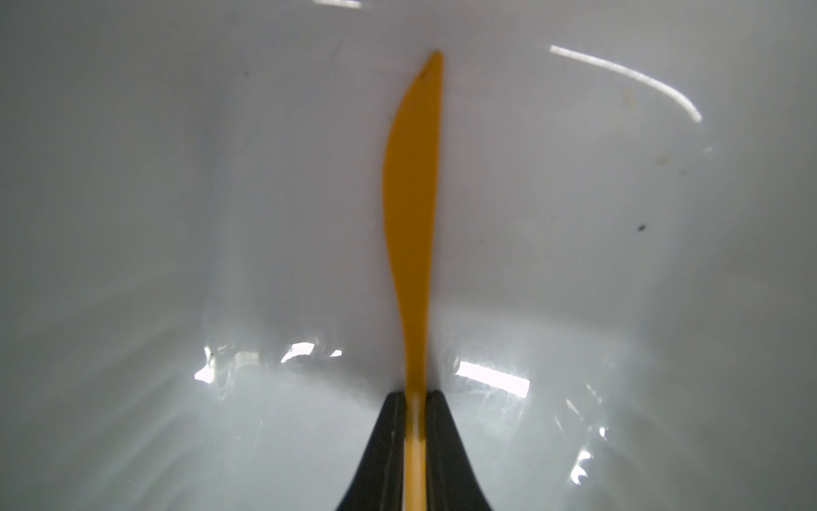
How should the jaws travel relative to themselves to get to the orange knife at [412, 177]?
0.1 centimeters right, then 7.0 centimeters up, then 1.2 centimeters forward
